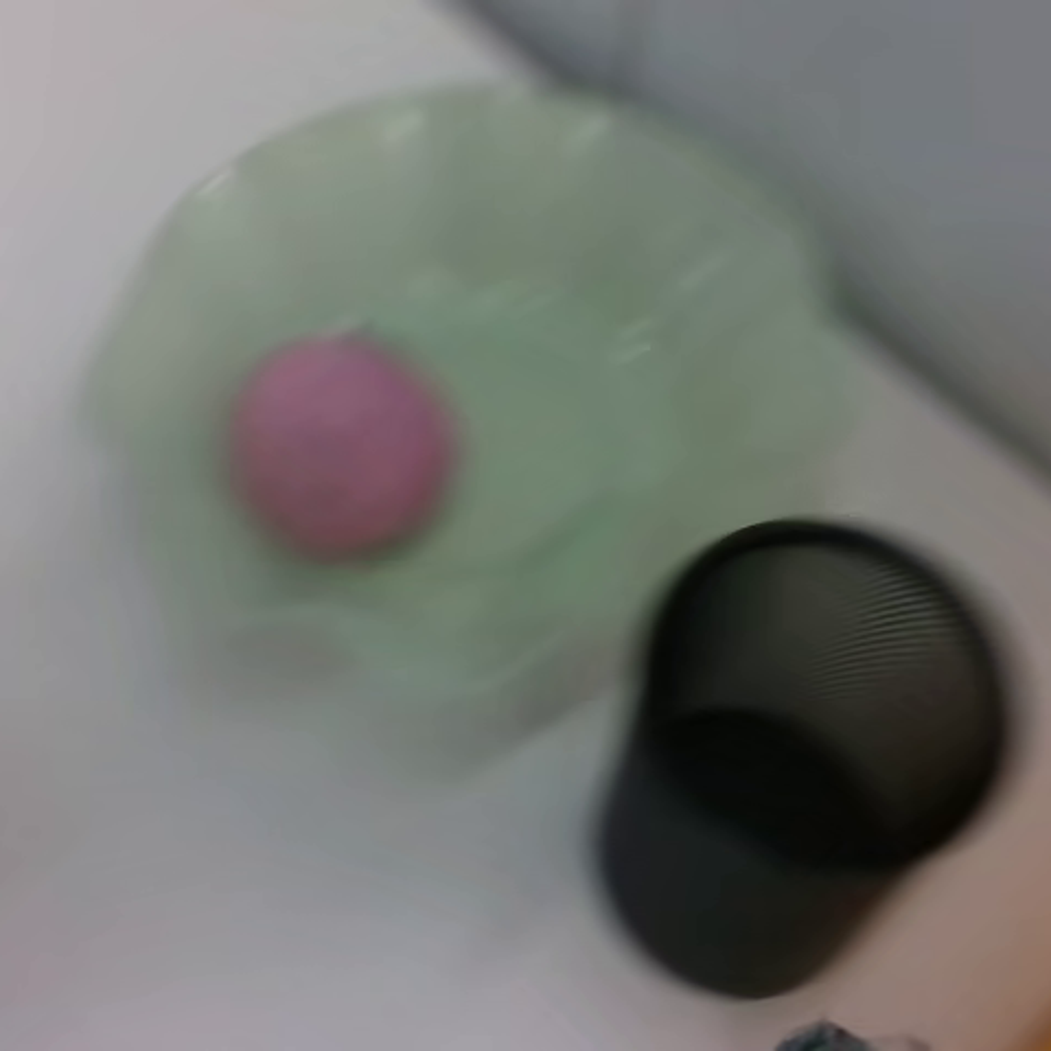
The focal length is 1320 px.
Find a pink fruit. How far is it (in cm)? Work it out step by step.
Position in the image: (342, 443)
Edges: (258, 367), (417, 527)
Apparent span = √((417 - 258)² + (527 - 367)²) = 226 px
Physical span ≈ 6.4 cm
Distance = focal length × physical span / apparent span = 1320 × 6.4 / 226 = 37.4 cm
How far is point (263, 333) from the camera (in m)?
0.41
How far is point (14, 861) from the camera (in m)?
0.36
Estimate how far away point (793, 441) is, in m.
0.41
